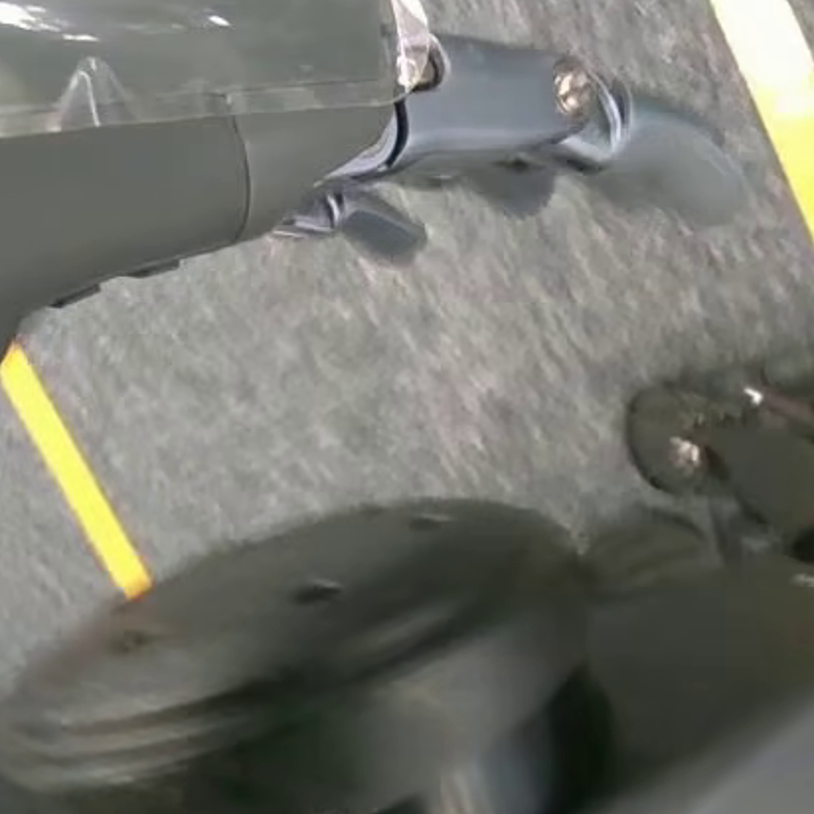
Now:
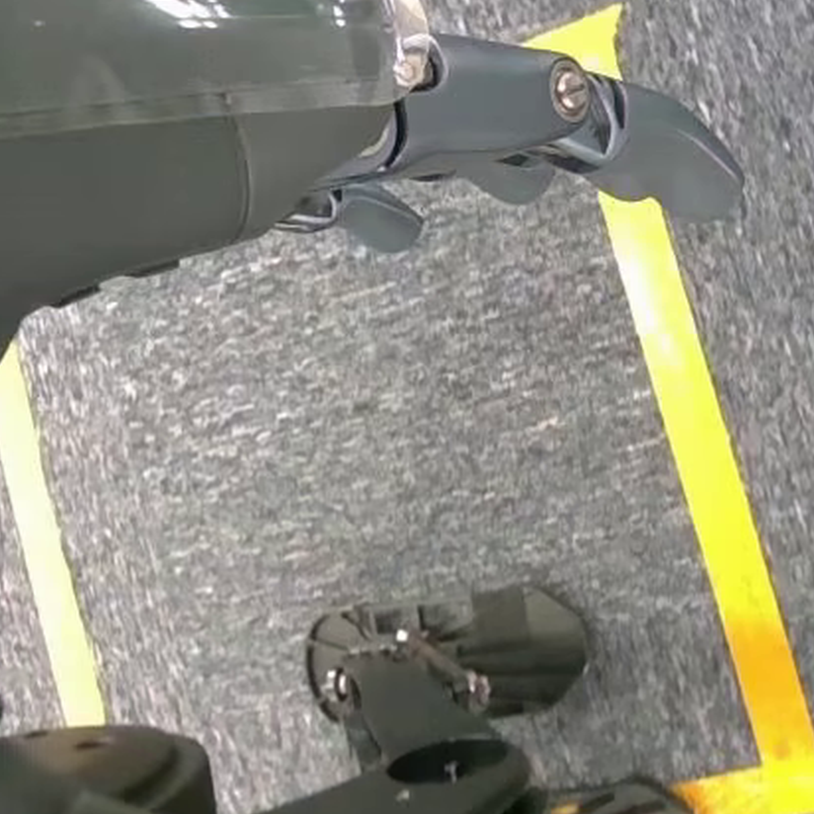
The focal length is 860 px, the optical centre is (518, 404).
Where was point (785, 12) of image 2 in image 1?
out of view
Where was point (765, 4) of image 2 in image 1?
out of view
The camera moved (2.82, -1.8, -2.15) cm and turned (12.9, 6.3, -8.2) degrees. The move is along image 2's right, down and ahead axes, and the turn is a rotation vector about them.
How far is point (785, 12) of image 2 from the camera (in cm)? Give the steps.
In image 1: out of view, so can't triangulate
Depth ≈ 58.8 cm
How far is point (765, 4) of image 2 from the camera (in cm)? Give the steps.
In image 1: out of view, so can't triangulate
Depth ≈ 59.0 cm
